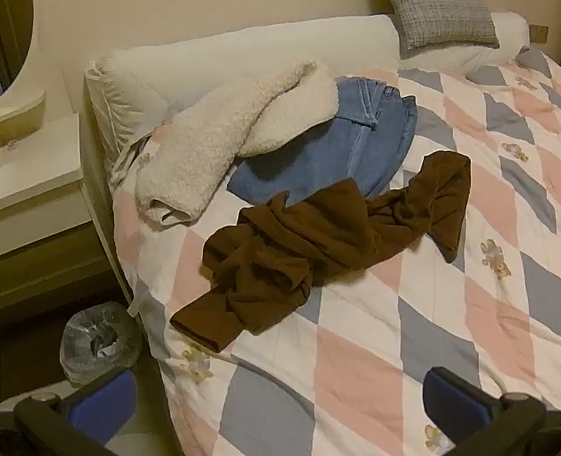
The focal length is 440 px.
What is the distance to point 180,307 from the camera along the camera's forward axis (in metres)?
0.659

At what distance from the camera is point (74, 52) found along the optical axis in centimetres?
98.3

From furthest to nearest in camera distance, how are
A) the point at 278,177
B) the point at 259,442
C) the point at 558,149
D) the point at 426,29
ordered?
1. the point at 426,29
2. the point at 558,149
3. the point at 278,177
4. the point at 259,442

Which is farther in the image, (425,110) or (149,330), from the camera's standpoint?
(425,110)

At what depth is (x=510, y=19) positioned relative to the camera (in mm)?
1347

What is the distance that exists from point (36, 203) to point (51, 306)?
671 millimetres

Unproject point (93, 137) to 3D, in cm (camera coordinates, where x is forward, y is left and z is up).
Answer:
(111.4, 50.8, 25.6)

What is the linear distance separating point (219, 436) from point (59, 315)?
3.644ft

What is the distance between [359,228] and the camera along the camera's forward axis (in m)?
0.597

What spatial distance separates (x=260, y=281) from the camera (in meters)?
0.620

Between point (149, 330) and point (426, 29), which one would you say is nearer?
point (149, 330)

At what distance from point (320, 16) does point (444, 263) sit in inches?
34.28

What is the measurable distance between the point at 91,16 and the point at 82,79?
0.562 feet

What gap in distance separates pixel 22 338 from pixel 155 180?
0.971 m

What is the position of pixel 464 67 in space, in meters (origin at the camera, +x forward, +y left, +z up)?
(1.206, -0.556, 0.501)

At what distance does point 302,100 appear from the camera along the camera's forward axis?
0.783 m

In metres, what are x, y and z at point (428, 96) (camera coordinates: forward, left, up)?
(1.010, -0.360, 0.328)

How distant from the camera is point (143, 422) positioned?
1066 millimetres

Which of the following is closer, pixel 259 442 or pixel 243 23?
pixel 259 442

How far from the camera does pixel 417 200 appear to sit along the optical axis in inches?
26.52

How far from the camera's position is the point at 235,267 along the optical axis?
2.034 ft

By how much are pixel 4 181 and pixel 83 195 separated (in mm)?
199

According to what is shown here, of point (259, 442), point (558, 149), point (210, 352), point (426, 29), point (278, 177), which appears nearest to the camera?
point (259, 442)
